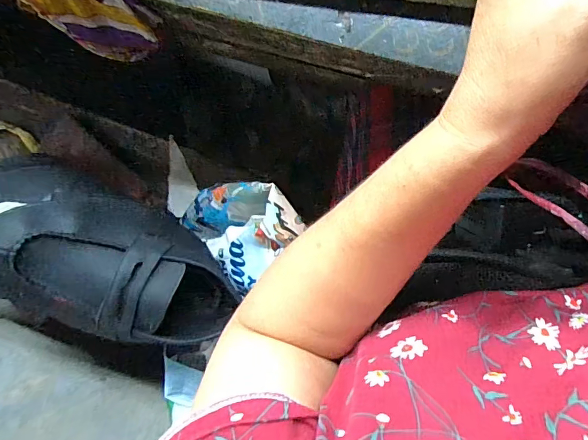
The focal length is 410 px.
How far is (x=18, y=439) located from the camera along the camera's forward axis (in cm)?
52.3

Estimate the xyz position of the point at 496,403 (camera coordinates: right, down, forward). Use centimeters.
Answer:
(10.3, 9.2, 20.2)

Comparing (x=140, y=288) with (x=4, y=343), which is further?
(x=4, y=343)

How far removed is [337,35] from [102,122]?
47.8 cm

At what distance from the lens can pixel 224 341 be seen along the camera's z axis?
0.951 feet

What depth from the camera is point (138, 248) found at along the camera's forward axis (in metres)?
0.498

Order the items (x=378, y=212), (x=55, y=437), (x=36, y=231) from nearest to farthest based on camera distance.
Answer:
(x=378, y=212), (x=36, y=231), (x=55, y=437)

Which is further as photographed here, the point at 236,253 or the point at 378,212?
the point at 236,253

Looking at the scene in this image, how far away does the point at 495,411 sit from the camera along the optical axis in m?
0.199

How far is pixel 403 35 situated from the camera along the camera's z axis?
0.923 ft

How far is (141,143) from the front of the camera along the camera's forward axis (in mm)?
643

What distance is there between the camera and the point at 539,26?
133 millimetres

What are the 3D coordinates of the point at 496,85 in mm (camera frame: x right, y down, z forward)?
(83, -55, 151)

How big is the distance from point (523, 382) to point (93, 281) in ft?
1.433

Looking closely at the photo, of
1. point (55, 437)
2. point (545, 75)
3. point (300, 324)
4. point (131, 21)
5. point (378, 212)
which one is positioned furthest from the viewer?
point (55, 437)

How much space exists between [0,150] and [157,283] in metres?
0.395

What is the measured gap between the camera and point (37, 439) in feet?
1.722

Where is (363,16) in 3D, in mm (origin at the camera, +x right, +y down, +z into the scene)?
(54, -155, 290)

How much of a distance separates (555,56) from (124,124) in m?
0.626

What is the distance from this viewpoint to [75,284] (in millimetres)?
494

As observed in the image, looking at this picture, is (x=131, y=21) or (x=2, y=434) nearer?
(x=131, y=21)

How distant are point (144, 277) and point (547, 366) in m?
0.410

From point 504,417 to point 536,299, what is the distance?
99 mm
